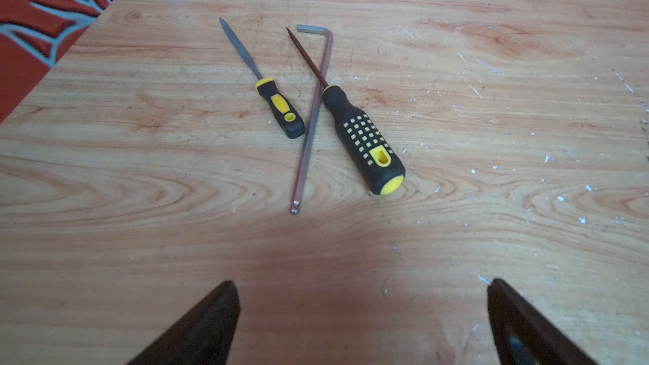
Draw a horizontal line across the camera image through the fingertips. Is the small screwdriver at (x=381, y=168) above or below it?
Above.
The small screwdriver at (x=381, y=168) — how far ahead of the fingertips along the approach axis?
81 mm.
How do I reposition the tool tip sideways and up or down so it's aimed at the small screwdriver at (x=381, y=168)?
15 mm right, 2 mm up.
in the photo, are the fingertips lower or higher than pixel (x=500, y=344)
Higher.
